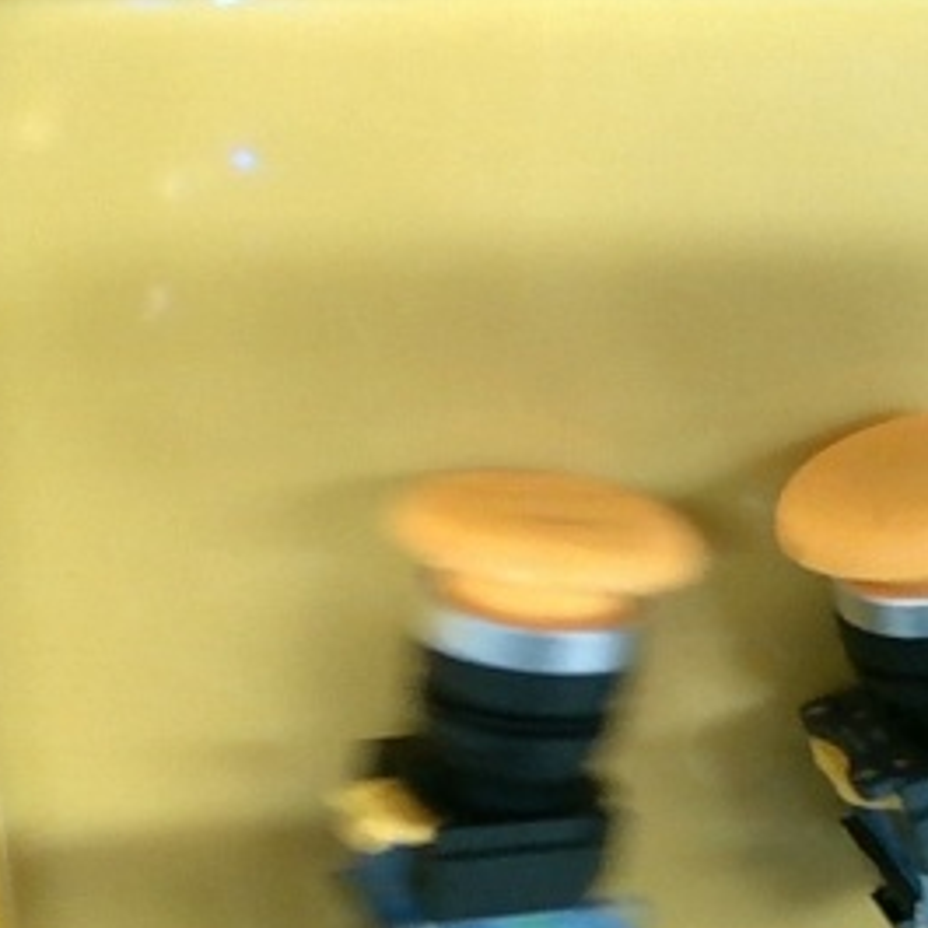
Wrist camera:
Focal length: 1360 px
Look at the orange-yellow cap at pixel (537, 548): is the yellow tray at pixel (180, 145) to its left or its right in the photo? Left.
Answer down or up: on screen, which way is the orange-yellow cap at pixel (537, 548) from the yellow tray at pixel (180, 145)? Down.
